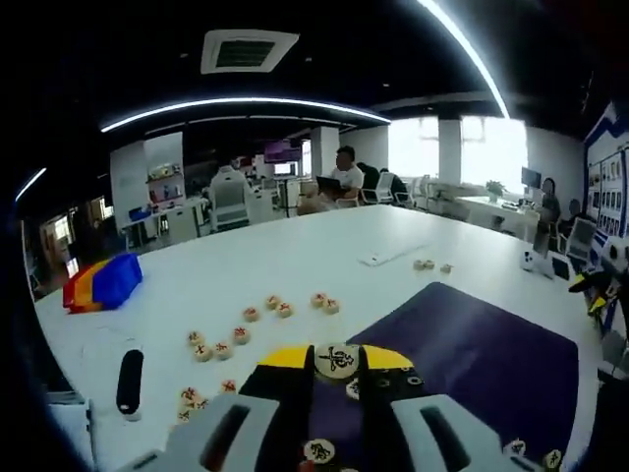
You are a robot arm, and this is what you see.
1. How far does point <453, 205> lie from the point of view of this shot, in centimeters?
409.0
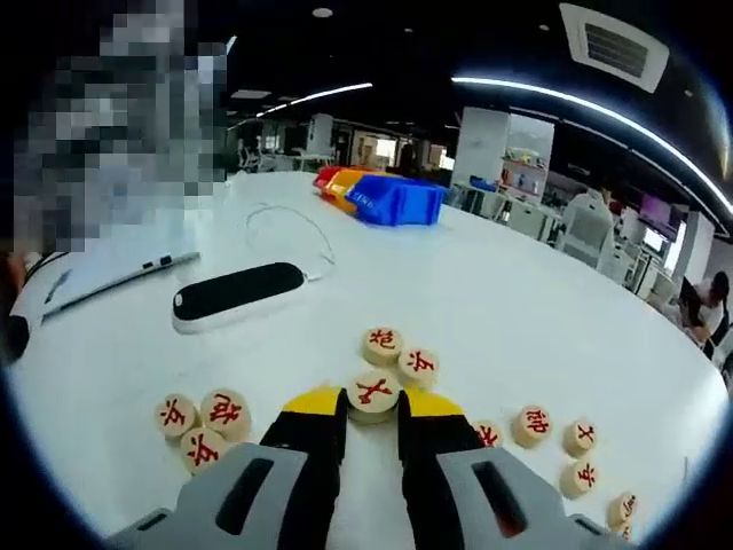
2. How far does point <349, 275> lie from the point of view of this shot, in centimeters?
24.6
